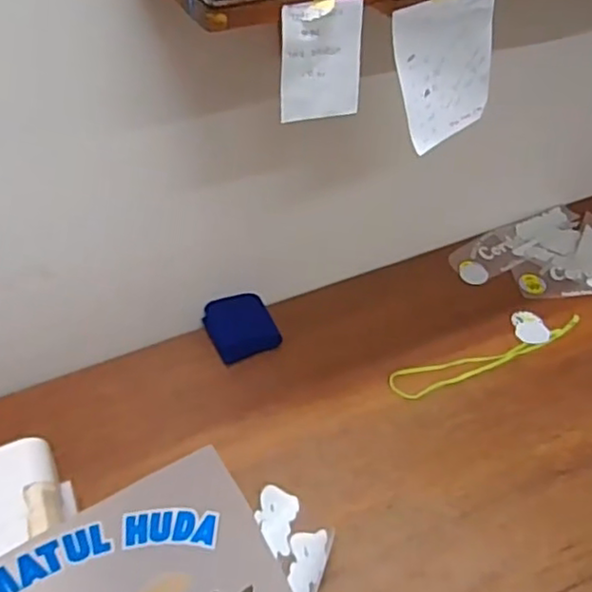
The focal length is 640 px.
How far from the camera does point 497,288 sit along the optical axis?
1212mm

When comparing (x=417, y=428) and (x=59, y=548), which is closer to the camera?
(x=59, y=548)

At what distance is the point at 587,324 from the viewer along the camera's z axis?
1.145 m

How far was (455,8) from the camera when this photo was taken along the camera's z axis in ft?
1.953

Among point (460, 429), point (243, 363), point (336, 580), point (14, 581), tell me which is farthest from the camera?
point (243, 363)

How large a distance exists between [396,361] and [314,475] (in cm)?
25.2

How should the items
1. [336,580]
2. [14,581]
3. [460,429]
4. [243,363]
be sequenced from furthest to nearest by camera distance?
[243,363] > [460,429] > [336,580] > [14,581]

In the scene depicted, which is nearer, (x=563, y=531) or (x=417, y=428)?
(x=563, y=531)

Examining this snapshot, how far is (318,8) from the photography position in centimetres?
54.3

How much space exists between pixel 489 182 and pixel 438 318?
364 mm

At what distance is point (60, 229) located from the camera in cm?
102.4

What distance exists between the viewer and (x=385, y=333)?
1145 millimetres

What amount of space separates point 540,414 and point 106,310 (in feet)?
2.407

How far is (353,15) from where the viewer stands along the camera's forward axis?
0.558 m

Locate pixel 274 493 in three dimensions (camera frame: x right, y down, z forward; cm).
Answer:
(-3.0, 27.6, 91.4)

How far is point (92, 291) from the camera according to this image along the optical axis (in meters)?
1.092

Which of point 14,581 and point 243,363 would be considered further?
point 243,363

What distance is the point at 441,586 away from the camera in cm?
81.9

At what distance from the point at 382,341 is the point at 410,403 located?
14.1 centimetres

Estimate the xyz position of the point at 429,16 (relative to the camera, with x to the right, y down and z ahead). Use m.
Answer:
(0.128, -0.266, 0.591)

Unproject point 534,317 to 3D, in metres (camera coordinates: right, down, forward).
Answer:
(0.438, 0.040, 1.156)

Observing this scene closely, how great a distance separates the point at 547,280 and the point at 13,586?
1156 millimetres

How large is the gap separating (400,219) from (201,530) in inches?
41.68
